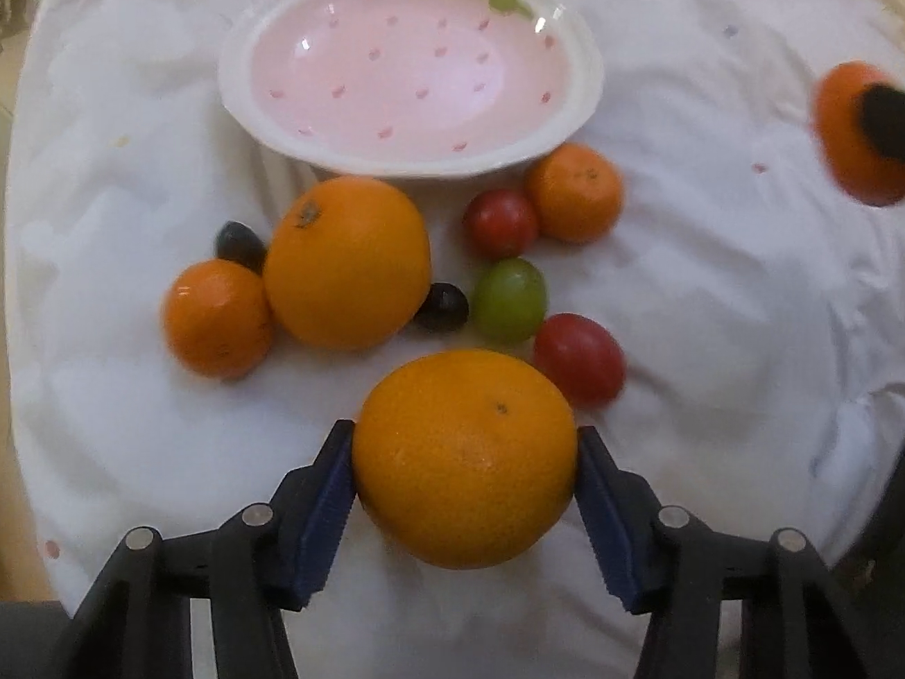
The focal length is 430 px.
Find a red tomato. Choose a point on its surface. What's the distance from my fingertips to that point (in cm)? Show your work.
Where the fingertips would meet: pixel (464, 436), depth: about 13.1 cm
Red tomato: pixel (579, 353), depth: about 14.8 cm
Ahead = object depth - fingertip depth = 14.8 - 13.1 = 1.7 cm
Right of the fingertips: about 4.1 cm
Down from the fingertips: about -2.5 cm
Straight-line distance = sqrt(ahead^2 + right^2 + down^2) = sqrt(1.7^2 + 4.1^2 + (-2.5)^2) = 5.1 cm
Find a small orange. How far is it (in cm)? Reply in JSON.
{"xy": [217, 322], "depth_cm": 12.8}
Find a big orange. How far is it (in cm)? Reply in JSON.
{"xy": [463, 441], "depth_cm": 9.2}
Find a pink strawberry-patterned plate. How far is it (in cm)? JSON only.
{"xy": [394, 65], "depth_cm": 20.4}
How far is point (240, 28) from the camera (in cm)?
17.2
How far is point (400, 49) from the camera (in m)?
0.21
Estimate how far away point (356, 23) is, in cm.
20.8
